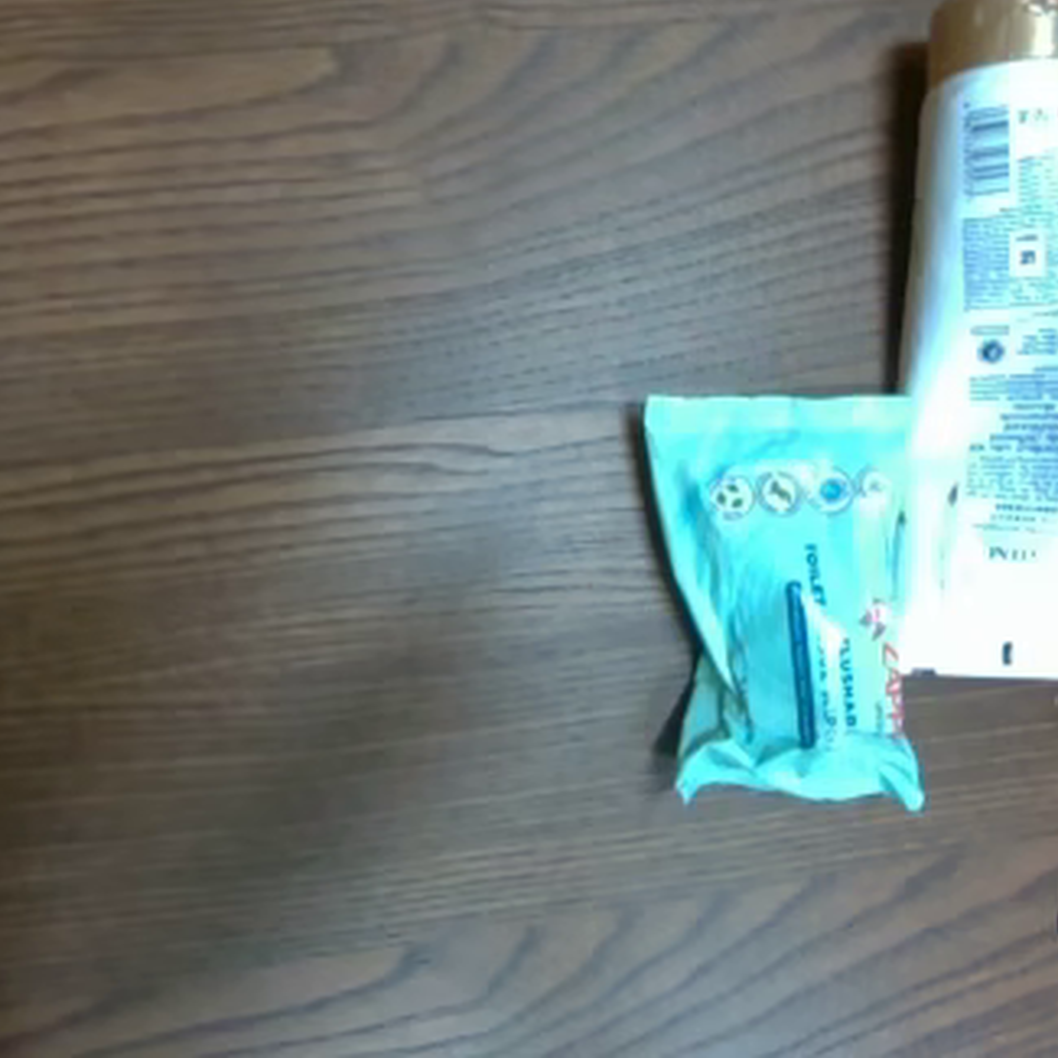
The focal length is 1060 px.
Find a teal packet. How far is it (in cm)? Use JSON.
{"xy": [782, 470], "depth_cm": 32.5}
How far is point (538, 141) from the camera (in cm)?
34.2
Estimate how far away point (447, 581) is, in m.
0.336
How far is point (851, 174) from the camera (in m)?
0.353
